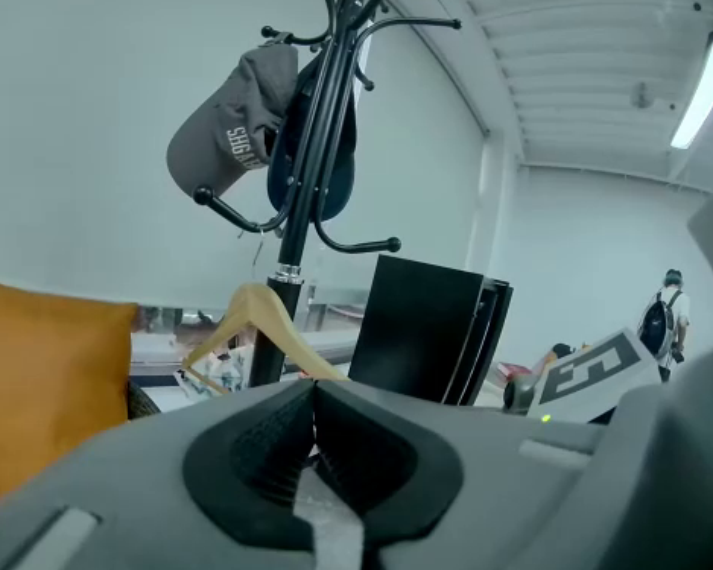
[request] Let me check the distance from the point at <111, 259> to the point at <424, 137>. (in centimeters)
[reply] about 163 centimeters
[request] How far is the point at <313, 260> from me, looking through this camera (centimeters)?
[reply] about 89 centimeters
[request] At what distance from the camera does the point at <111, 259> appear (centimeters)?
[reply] about 39 centimeters
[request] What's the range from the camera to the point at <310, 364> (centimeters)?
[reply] about 19 centimeters
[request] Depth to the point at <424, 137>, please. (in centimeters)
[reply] about 127 centimeters
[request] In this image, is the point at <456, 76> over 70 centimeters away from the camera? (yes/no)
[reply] yes
